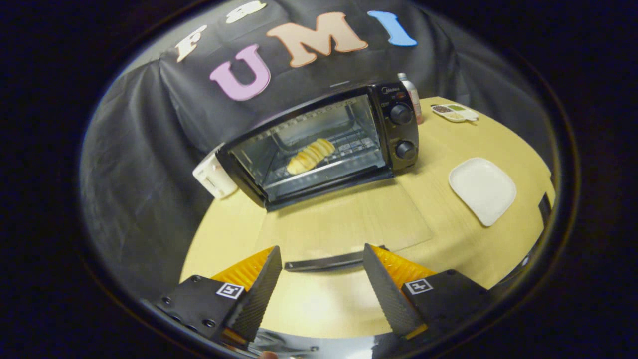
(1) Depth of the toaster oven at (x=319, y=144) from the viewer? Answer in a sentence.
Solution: From the viewpoint of this photo, the toaster oven at (x=319, y=144) is 0.305 m away.
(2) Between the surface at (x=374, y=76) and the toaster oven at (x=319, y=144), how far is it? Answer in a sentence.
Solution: The 3D distance between the toaster oven at (x=319, y=144) and the surface at (x=374, y=76) comes to 0.561 m.
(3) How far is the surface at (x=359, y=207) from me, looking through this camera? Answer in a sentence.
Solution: As far as I can tell, the surface at (x=359, y=207) is 0.287 m from the camera.
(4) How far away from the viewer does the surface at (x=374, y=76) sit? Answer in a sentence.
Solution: From the lens, the surface at (x=374, y=76) is about 0.528 m away.
